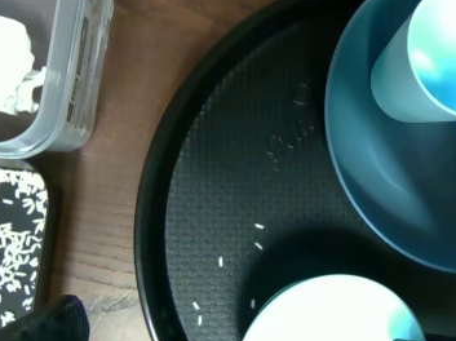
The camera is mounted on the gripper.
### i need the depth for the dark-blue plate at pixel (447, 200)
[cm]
30.6 centimetres.

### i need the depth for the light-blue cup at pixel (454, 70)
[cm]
27.3 centimetres.

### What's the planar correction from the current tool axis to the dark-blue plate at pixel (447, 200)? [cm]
11.9 centimetres right and 8.4 centimetres down.

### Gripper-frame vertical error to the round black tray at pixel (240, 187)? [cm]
6.5 centimetres down.

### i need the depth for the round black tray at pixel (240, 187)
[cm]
28.3 centimetres.

